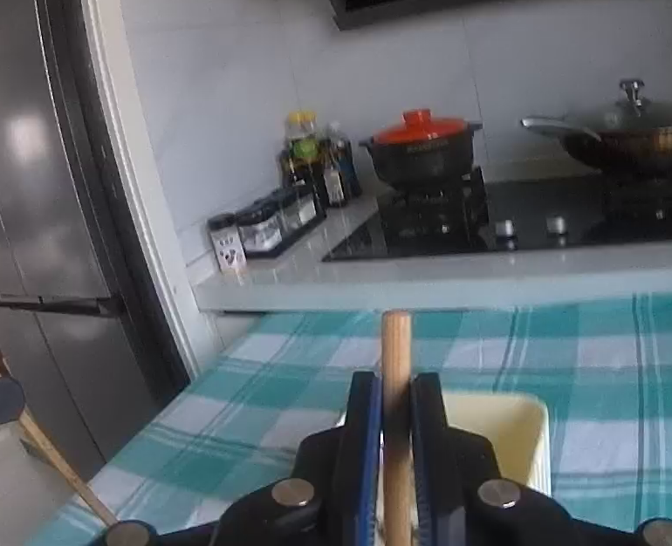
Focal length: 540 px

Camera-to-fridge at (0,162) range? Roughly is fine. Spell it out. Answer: one thousand one hundred fifteen millimetres
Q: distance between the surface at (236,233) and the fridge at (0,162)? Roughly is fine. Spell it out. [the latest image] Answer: six hundred seventy millimetres
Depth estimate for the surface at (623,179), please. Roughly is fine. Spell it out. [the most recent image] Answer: eight hundred thirty-seven millimetres
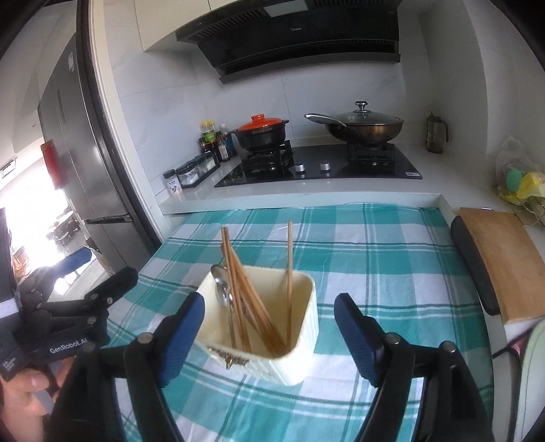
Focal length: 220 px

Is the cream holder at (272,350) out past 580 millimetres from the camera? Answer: nope
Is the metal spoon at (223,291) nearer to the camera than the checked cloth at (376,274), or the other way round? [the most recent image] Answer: the metal spoon
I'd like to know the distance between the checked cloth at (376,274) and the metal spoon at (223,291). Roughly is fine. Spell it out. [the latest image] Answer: two hundred ninety-one millimetres
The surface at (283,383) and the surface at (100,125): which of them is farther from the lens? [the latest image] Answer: the surface at (100,125)
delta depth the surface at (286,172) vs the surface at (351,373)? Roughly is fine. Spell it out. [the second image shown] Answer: five hundred thirty-one millimetres
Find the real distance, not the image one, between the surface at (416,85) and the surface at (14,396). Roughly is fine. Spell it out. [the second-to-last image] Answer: one thousand two hundred seventeen millimetres
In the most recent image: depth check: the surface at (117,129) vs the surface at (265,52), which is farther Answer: the surface at (265,52)
